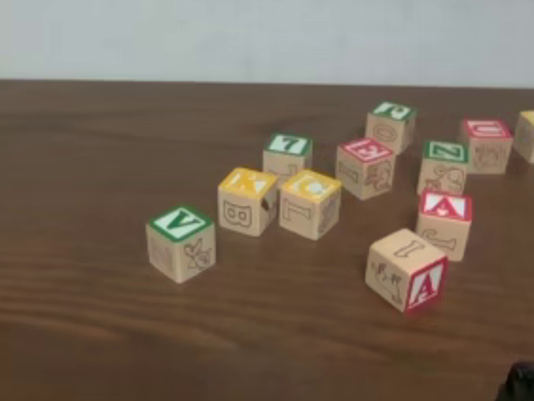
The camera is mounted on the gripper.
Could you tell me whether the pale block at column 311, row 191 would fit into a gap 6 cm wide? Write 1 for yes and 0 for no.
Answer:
1
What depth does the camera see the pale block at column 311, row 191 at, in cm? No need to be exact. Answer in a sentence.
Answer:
The estimated depth of the pale block at column 311, row 191 from the camera is 39 cm.
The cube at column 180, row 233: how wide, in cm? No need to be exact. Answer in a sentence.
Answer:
The estimated width of the cube at column 180, row 233 is 4 cm.
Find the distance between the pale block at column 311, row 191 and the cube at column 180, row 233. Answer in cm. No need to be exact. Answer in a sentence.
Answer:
The distance of the pale block at column 311, row 191 from the cube at column 180, row 233 is about 9 cm.
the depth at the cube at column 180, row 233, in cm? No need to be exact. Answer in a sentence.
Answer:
In this image, the depth of the cube at column 180, row 233 is roughly 36 cm.
